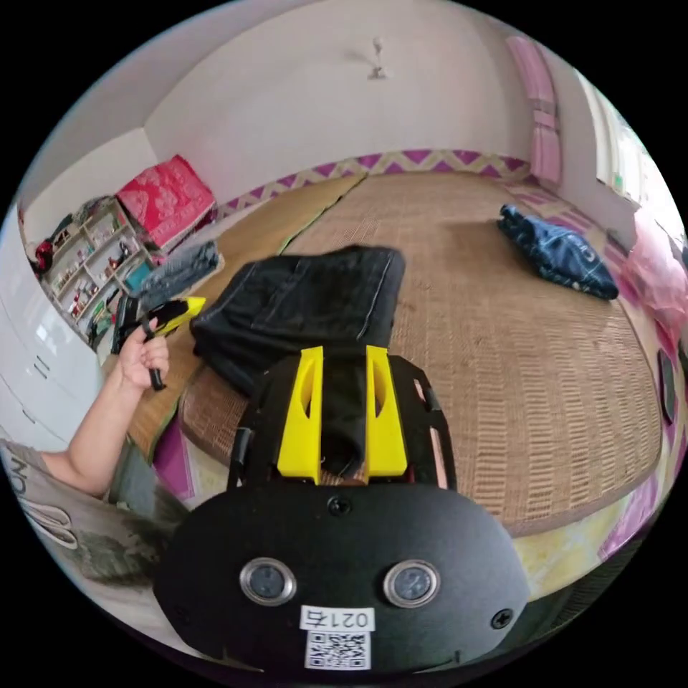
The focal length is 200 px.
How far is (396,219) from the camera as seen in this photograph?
968 mm

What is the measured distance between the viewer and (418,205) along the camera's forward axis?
1.087 meters

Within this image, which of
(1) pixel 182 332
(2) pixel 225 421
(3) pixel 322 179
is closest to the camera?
(2) pixel 225 421

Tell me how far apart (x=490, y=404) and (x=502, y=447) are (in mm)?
90

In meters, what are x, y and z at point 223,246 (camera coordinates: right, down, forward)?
(-1.095, -0.924, 1.483)

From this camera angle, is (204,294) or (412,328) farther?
(204,294)

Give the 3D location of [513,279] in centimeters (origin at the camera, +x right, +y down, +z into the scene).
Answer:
(56.0, -23.4, 52.0)

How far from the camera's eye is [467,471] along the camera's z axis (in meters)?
0.284

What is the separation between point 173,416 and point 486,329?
94.8 cm

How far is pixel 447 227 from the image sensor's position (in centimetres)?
81.5

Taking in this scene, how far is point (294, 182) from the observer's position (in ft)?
8.720

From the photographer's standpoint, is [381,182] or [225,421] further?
[381,182]

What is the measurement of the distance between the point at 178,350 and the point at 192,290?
52.6cm

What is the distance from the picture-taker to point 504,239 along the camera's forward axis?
678mm

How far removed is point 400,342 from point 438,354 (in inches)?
3.68

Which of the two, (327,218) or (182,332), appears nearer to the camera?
(182,332)

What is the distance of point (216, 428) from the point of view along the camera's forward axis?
17.42 inches

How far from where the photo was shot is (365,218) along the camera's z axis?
1.054 metres

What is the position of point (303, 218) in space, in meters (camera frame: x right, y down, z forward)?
(-0.310, -0.952, 1.286)

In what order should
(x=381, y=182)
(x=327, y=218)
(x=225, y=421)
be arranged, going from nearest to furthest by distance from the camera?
1. (x=225, y=421)
2. (x=327, y=218)
3. (x=381, y=182)

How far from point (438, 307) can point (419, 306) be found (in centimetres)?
5.4

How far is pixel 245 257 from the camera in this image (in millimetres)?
1065

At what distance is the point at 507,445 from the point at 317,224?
1399 mm
